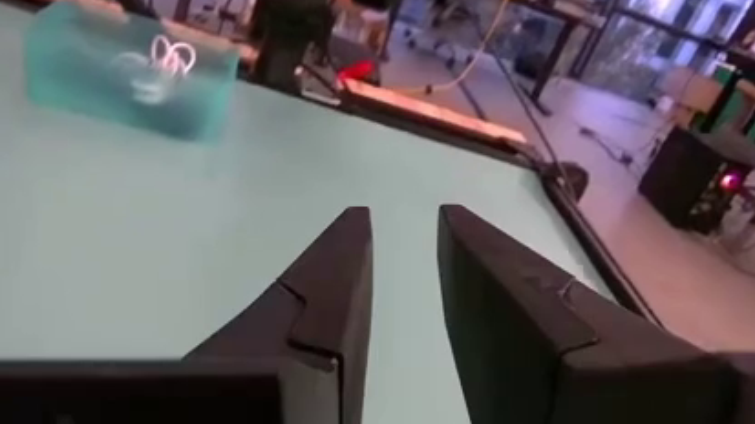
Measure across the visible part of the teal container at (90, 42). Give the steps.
Actual span ≈ 17.4 cm
Edge pixels: (26, 45), (229, 94)
Apparent span = sqrt((229 - 26)^2 + (94 - 45)^2) = 209 px
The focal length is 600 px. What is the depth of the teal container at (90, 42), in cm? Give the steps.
Distance from the camera = focal length * actual span / apparent span = 600 * 17.4 / 209 = 50.0 cm
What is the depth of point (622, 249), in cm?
276.4
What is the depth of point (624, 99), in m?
4.718
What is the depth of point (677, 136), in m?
3.394
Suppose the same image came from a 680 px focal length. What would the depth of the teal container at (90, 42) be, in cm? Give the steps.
Distance from the camera = focal length * actual span / apparent span = 680 * 17.4 / 209 = 56.6 cm
